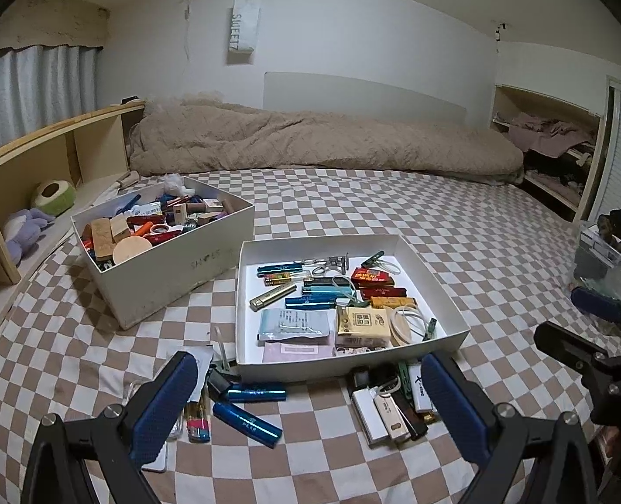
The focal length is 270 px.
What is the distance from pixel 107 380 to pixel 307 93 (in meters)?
1.32

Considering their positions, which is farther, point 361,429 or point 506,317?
point 506,317

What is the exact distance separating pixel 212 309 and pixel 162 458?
0.24 metres

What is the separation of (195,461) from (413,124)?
53.80 inches

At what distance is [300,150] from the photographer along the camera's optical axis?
1012 mm

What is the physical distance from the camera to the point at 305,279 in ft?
1.48

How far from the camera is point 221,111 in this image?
36.91 inches

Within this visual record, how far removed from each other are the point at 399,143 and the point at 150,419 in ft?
3.83

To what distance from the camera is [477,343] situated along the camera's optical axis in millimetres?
348

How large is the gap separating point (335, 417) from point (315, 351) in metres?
0.09

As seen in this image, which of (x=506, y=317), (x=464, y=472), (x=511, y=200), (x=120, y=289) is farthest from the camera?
(x=511, y=200)

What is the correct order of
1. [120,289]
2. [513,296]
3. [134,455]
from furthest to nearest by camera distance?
[513,296], [120,289], [134,455]

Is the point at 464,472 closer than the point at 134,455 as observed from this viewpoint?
No

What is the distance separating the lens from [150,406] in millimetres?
65

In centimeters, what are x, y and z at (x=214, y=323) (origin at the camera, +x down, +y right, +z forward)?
(10.4, -14.1, 36.8)

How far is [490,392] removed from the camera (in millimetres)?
271

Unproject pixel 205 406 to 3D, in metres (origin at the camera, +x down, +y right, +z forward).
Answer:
(0.174, -0.120, 0.250)

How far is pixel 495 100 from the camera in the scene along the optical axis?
1212 mm

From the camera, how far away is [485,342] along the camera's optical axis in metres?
0.35

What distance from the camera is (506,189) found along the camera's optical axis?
1100 mm

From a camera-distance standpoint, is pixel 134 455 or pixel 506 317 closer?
pixel 134 455

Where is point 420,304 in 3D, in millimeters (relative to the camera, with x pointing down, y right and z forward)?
(87, 191, 427)

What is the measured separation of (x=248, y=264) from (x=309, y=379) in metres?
0.27
